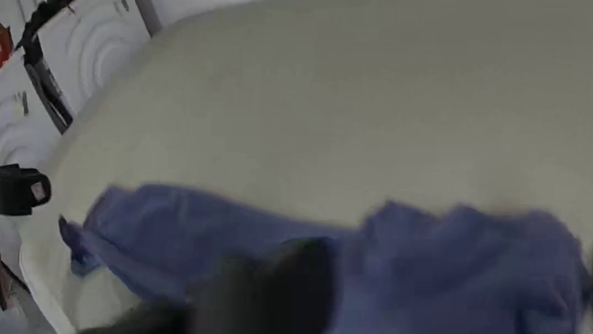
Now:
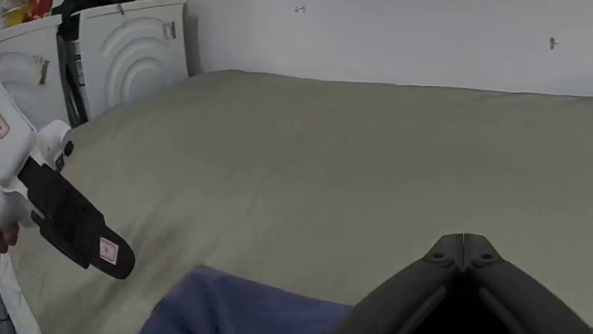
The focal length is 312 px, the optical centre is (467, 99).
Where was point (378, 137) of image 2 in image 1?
[298, 35]
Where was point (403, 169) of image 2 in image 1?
[310, 61]
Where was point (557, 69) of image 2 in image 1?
out of view
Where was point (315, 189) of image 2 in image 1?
[233, 99]
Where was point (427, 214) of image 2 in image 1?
[317, 99]
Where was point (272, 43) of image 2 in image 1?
out of view
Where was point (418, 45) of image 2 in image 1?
out of view
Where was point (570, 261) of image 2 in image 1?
[445, 131]
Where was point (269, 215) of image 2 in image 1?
[195, 134]
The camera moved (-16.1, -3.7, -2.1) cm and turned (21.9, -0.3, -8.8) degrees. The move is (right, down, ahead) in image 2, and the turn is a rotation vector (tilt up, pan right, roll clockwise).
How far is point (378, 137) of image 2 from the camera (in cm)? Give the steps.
Match in image 1: (298, 35)
Lens distortion: too large to triangulate
Estimated depth: about 63.2 cm
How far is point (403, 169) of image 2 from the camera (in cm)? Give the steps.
Match in image 1: (310, 61)
Lens distortion: too large to triangulate
Estimated depth: about 51.3 cm
